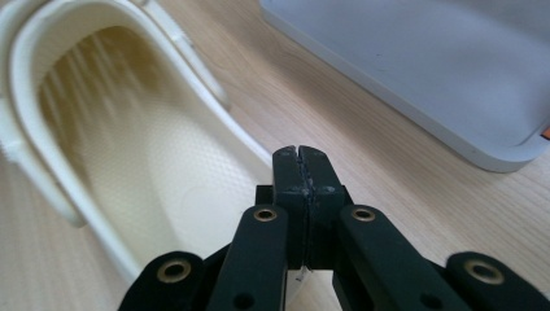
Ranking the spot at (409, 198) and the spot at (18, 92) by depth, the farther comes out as the spot at (409, 198).
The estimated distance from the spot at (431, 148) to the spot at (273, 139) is 10.0 centimetres.
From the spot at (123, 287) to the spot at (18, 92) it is 10.9 centimetres.
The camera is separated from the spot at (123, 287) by 15.5 centimetres.
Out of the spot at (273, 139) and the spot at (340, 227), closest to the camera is the spot at (340, 227).
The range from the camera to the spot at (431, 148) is 17.4 centimetres.
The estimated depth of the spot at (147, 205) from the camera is 16.5 centimetres.
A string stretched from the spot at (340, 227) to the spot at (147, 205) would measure 13.2 centimetres.
